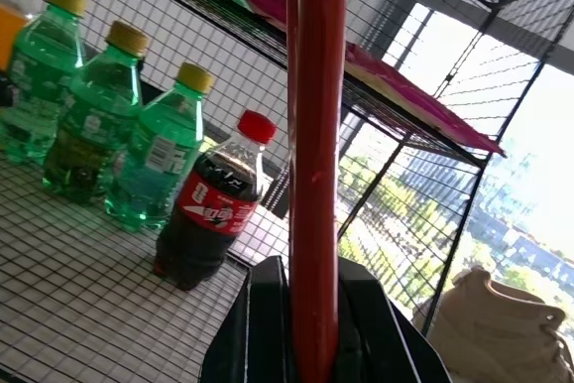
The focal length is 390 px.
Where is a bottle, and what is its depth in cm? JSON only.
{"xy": [221, 191], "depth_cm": 29.6}
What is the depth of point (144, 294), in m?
0.303
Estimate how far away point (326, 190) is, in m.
0.062
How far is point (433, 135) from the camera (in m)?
0.228
